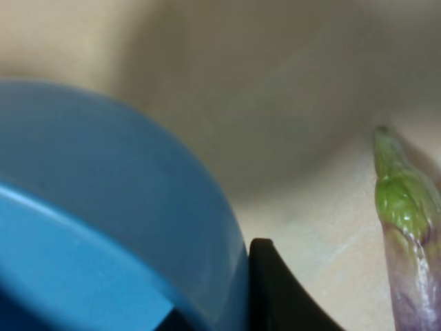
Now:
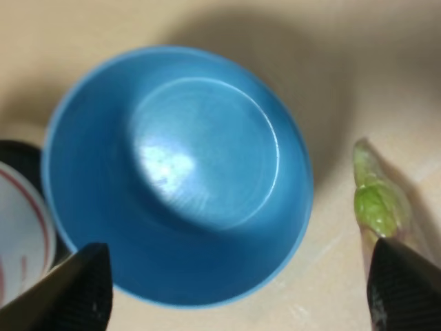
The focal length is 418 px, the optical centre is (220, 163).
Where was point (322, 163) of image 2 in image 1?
[336, 151]
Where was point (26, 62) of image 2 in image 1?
out of view
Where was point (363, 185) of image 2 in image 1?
[386, 176]
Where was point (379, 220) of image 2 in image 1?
[406, 217]
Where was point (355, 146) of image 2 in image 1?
[376, 131]
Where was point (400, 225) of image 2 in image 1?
[431, 223]
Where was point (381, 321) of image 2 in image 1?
on the gripper
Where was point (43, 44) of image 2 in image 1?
[6, 22]
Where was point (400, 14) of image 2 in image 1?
out of view
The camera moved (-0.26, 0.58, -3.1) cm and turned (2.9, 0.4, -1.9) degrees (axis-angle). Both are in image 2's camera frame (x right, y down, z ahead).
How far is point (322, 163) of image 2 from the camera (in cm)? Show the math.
Match in image 1: (336, 151)
Lens distortion: small
With the camera's turn undone = (336, 151) rotated by (-2.9, -0.4, 1.9) degrees = (333, 176)
Parallax in y = 176 − 163 = 13 px
Pixels from centre = 176 − 163 = 13 px
Depth = (focal length × move down − pixels from centre × move ahead) / parallax = (418 × 0.58 − 13 × (-3.1)) / 13 = (242.44 − (-40.3)) / 13 = 282.74 / 13 = 21.7 cm
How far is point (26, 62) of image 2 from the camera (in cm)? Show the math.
Match in image 1: out of view, so can't triangulate
Estimated depth ≈ 23.0 cm
